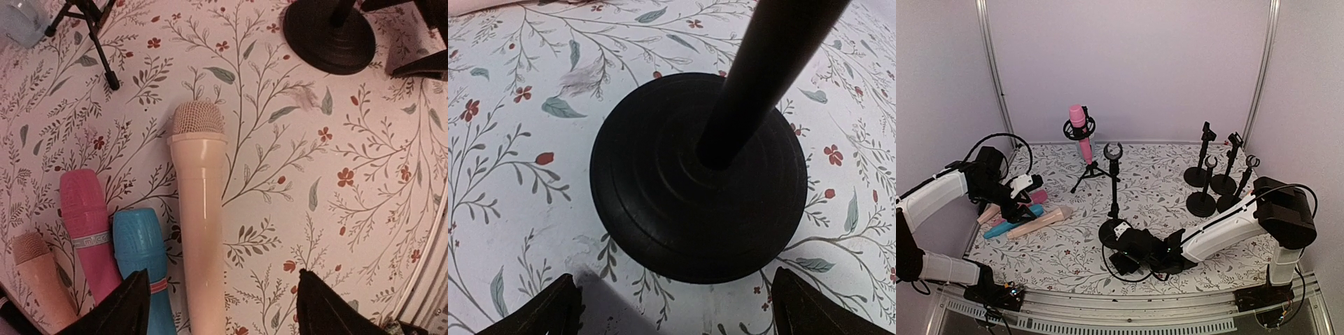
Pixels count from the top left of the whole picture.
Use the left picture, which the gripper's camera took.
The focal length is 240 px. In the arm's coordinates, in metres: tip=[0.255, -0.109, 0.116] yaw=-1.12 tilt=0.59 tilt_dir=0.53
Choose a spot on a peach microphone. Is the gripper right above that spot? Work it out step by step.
Peach microphone: at (199, 223)
Spot straight below the gripper: (230, 239)
Error right in the image ≈ -0.021 m
Error up in the image ≈ 0.018 m
Image right, in the arm's axes = (cos(yaw), sin(yaw)) = (cos(-1.12), sin(-1.12)) = (0.436, -0.900)
Image up, in the arm's axes = (-sin(yaw), cos(yaw)) = (0.900, 0.436)
Move = error right × image right + error up × image up = -0.021 × (0.436, -0.900) + 0.018 × (0.900, 0.436) = (0.007, 0.027) m
New position = tip + move = (0.255, -0.109) + (0.007, 0.027) = (0.262, -0.082) m
Distance to move = √(0.007² + 0.027²) = 0.028 m
Lined up (within 0.02 m)? 0.028 ≥ 0.02, so no
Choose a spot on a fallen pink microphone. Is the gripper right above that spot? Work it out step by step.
Fallen pink microphone: at (84, 227)
Spot straight below the gripper: (230, 239)
Error right in the image ≈ -0.123 m
Error up in the image ≈ 0.010 m
Image right, in the arm's axes = (cos(yaw), sin(yaw)) = (cos(-1.12), sin(-1.12)) = (0.436, -0.900)
Image up, in the arm's axes = (-sin(yaw), cos(yaw)) = (0.900, 0.436)
Move = error right × image right + error up × image up = -0.123 × (0.436, -0.900) + 0.010 × (0.900, 0.436) = (-0.045, 0.115) m
New position = tip + move = (0.255, -0.109) + (-0.045, 0.115) = (0.210, 0.006) m
Distance to move = √((-0.045)² + 0.115²) = 0.123 m
Lined up (within 0.02 m)? 0.123 ≥ 0.02, so no
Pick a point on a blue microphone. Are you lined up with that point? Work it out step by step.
Blue microphone: at (140, 255)
Spot straight below the gripper: (230, 239)
Error right in the image ≈ -0.067 m
Error up in the image ≈ -0.008 m
Image right, in the arm's axes = (cos(yaw), sin(yaw)) = (cos(-1.12), sin(-1.12)) = (0.436, -0.900)
Image up, in the arm's axes = (-sin(yaw), cos(yaw)) = (0.900, 0.436)
Move = error right × image right + error up × image up = -0.067 × (0.436, -0.900) + (-0.008) × (0.900, 0.436) = (-0.036, 0.057) m
New position = tip + move = (0.255, -0.109) + (-0.036, 0.057) = (0.219, -0.052) m
Distance to move = √((-0.036)² + 0.057²) = 0.067 m
Lined up (within 0.02 m)? 0.067 ≥ 0.02, so no
